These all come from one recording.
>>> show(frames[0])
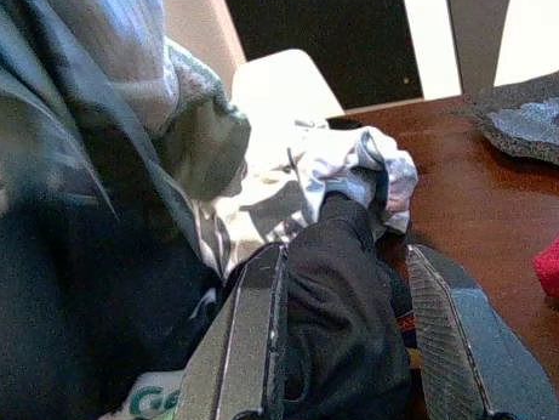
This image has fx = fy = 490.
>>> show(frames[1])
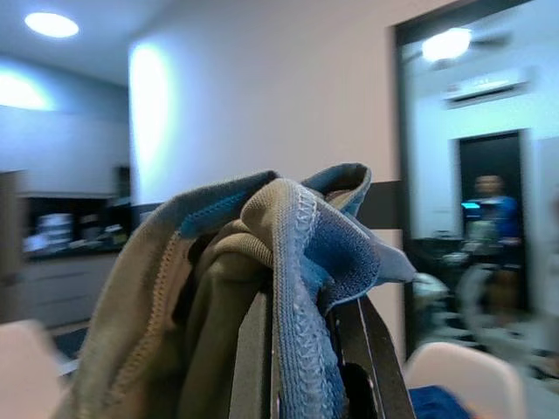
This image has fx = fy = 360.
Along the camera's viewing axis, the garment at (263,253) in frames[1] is 3.3 in out.
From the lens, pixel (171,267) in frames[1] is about 4.1 in away.
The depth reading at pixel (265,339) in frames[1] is 2.7 in.
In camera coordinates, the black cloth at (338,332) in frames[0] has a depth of 8.1 in.
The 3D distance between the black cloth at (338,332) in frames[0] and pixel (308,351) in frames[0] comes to 0.6 in.
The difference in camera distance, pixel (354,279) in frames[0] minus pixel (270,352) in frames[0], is 5.7 in.
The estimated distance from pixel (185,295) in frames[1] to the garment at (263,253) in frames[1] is 1.4 in.
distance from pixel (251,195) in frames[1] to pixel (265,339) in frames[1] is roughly 2.0 in
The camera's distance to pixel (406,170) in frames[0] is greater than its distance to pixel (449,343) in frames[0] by 10.3 in.
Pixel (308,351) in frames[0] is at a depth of 8.1 in.
